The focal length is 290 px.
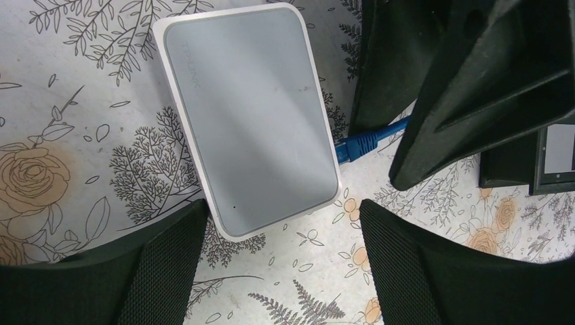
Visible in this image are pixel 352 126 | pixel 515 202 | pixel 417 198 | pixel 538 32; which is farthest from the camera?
pixel 515 202

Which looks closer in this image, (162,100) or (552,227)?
(162,100)

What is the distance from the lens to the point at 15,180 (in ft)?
0.398

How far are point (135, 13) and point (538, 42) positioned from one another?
16.5 cm

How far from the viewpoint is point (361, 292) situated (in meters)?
0.199

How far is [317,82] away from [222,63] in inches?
1.92

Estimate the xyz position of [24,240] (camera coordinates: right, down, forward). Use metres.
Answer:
(-0.114, 0.032, 0.124)

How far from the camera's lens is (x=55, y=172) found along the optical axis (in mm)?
126

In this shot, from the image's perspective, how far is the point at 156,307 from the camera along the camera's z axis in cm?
9.2

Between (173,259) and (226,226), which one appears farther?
(226,226)

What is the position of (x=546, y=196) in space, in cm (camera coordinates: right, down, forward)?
(25.2, 3.0, 28.1)

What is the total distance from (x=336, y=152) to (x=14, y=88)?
15.1 centimetres

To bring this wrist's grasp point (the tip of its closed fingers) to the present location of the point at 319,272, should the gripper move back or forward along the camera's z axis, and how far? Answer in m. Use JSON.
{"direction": "forward", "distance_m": 0.035}

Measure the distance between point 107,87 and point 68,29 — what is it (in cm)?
2.7

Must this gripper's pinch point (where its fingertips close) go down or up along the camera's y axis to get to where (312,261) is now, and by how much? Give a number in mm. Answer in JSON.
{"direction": "down", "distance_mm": 41}

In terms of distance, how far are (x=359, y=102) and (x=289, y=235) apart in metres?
0.087

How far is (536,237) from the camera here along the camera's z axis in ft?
0.915

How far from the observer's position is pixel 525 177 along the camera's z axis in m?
0.212

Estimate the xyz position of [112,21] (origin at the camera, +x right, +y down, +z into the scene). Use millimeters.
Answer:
(-80, -65, 130)

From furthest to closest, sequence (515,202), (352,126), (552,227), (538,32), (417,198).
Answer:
1. (552,227)
2. (515,202)
3. (417,198)
4. (352,126)
5. (538,32)

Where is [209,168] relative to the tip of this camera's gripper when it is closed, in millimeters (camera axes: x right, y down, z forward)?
(-34, -18, -18)

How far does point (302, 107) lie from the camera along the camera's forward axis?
0.146 metres

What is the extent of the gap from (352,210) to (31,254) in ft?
0.547

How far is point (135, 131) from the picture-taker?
0.451 ft

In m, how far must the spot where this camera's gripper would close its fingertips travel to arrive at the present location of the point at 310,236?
0.043

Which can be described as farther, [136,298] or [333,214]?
[333,214]

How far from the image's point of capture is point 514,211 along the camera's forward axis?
262 mm
